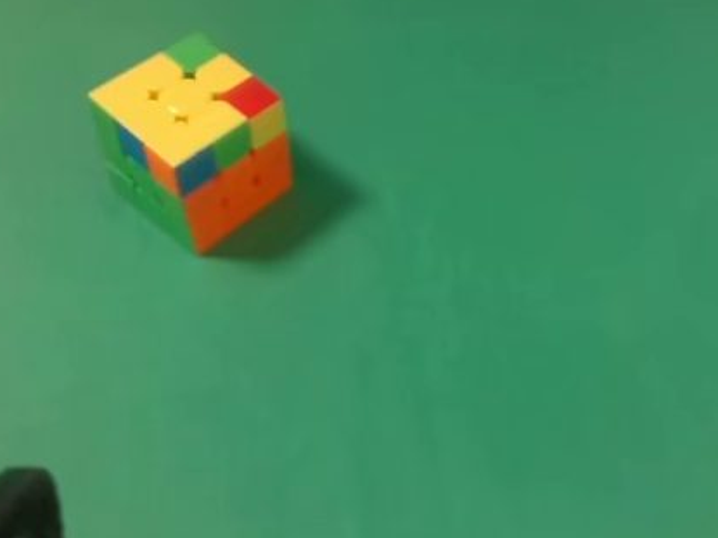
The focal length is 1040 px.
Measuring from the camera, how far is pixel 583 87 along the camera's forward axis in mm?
511

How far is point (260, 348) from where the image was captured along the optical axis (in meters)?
0.418

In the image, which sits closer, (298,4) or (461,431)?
(461,431)

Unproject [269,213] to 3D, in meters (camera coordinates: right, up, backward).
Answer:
(-0.040, 0.024, -0.461)

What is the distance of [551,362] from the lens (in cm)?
41.1

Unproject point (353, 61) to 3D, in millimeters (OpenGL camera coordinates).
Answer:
(-3, 104, -523)

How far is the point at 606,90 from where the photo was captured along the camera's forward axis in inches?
20.04

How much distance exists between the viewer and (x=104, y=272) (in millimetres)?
442

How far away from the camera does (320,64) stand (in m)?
0.521

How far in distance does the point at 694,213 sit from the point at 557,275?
0.243 feet

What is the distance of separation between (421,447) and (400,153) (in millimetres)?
153

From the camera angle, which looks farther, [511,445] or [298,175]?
[298,175]

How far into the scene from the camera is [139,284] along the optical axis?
438 mm

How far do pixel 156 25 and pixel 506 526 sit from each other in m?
0.316

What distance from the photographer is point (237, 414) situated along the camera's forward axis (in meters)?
0.400

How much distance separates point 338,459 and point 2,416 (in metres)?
0.127

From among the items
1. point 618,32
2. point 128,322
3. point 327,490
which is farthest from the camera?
point 618,32

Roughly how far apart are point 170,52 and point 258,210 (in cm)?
7.6

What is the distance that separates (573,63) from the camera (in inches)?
20.54

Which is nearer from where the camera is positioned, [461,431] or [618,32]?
[461,431]

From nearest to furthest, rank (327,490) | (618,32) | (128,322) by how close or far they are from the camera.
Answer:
1. (327,490)
2. (128,322)
3. (618,32)

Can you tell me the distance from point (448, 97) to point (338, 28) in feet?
0.247

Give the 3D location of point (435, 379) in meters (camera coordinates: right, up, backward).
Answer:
(0.030, -0.043, -0.407)
